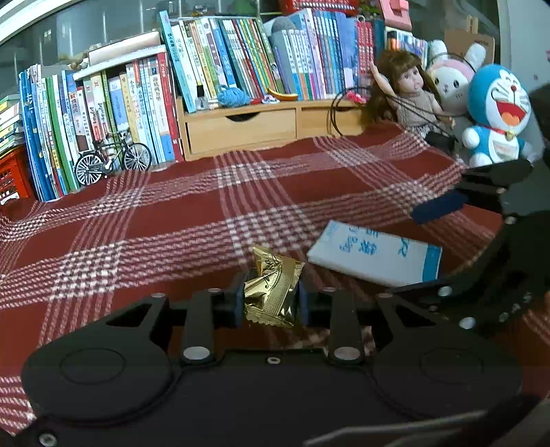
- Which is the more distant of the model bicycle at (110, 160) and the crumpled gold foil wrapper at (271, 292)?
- the model bicycle
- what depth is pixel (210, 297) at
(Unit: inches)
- 3.7 inches
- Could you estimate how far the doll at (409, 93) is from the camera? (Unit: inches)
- 18.5 inches
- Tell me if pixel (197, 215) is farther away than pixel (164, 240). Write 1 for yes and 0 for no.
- 1
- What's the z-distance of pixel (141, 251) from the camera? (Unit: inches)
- 9.4 inches
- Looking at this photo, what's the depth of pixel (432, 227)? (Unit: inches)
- 10.0 inches
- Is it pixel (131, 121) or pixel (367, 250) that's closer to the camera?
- pixel (367, 250)
